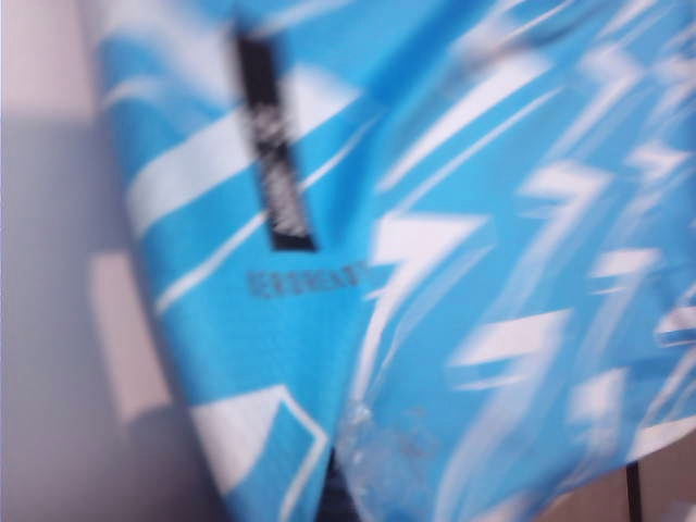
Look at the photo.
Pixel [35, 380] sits 3.9 inches from the camera.
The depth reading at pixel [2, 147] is 3.8 inches.
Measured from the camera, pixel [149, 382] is 4.6 inches away.
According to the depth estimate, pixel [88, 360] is 4.2 inches from the camera.
